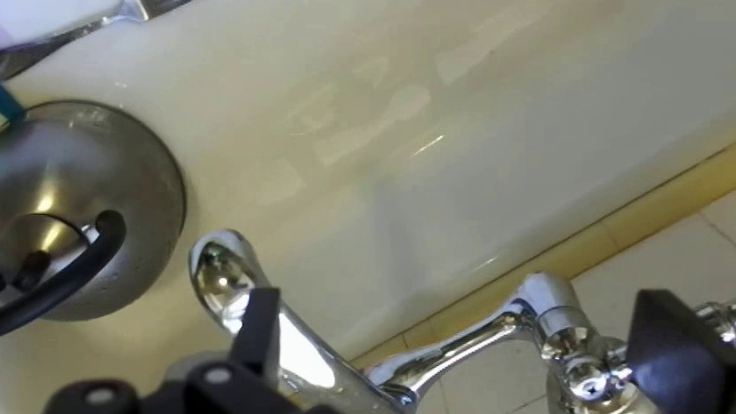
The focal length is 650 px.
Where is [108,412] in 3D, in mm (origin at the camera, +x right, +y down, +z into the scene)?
(-41, 32, 99)

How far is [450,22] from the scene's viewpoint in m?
0.59

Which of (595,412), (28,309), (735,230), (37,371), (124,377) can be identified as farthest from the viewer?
(124,377)

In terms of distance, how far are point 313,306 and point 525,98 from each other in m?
0.27

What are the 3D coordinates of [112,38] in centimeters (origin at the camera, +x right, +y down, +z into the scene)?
(-22.5, -14.8, 57.2)

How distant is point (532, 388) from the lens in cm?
43.0

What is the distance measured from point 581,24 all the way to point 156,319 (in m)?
0.51

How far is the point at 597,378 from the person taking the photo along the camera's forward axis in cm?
30.0

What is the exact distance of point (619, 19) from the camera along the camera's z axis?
58.9cm

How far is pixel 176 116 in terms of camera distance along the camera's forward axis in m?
0.60

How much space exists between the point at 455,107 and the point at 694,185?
214 millimetres

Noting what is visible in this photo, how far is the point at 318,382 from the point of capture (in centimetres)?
29.4

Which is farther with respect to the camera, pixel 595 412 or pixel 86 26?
pixel 86 26

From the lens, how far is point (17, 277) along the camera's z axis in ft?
1.59

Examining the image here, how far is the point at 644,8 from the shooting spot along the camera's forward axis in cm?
58.3

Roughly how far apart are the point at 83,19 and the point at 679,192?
0.50m

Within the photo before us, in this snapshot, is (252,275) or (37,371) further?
(37,371)
